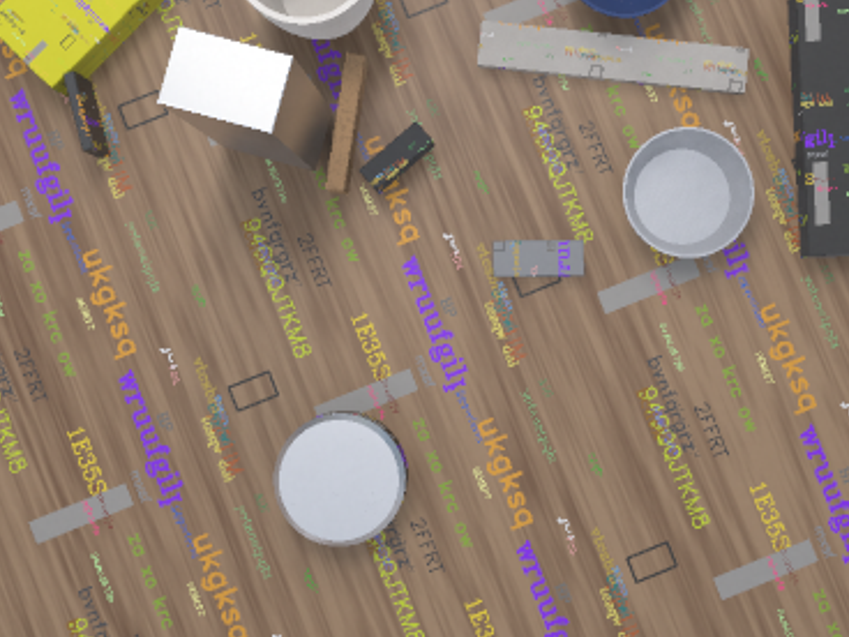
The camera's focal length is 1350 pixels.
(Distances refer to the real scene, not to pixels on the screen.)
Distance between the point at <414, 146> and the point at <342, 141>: 4.7 centimeters
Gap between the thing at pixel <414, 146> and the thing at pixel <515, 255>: 7.4 centimeters
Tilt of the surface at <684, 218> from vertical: 90 deg
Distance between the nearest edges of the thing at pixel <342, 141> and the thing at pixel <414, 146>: 0.7 centimeters
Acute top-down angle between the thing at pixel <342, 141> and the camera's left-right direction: 82 deg
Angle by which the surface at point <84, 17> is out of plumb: 90 deg
